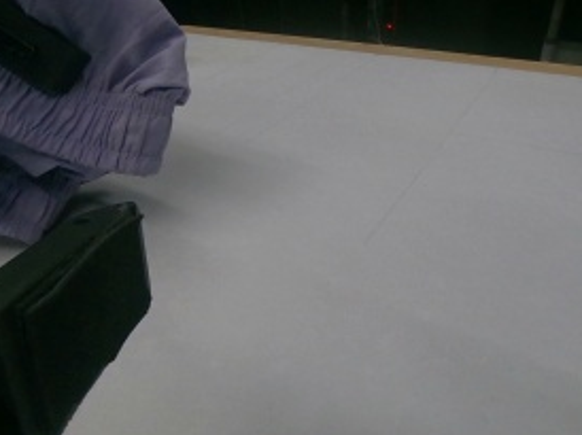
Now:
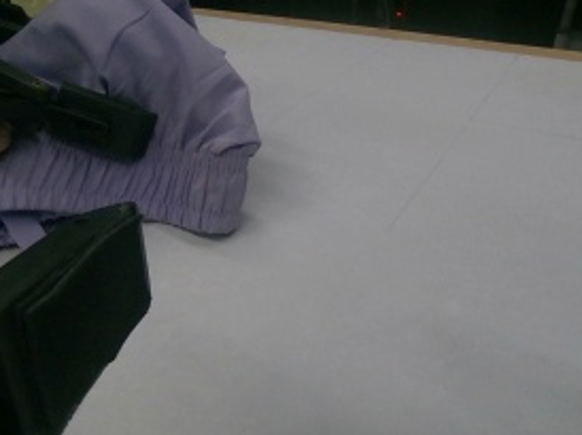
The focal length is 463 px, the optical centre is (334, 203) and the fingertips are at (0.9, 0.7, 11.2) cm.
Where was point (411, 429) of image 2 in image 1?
out of view
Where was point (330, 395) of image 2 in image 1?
[306, 404]
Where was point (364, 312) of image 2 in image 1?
[344, 320]
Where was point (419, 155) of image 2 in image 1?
[399, 168]
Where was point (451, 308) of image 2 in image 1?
[433, 316]
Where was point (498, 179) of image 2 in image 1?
[476, 190]
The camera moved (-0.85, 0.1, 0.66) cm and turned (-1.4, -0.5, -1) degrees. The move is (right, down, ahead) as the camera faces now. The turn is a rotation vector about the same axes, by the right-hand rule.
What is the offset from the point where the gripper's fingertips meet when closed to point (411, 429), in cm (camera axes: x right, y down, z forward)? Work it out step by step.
Match in image 1: out of view, so can't triangulate
Estimated depth ≈ 13.7 cm
Right of the camera = (x - centre x) * depth / focal length = (411 - 334) * 13.7 / 463 = 2.3 cm
Down from the camera = (y - centre y) * depth / focal length = (429 - 203) * 13.7 / 463 = 6.7 cm
Offset = (right, down, depth) - fingertips = (2.3, 6.7, 13.7) - (0.9, 0.7, 11.2) = (1.4, 6.0, 2.5) cm
Between the fingers? no
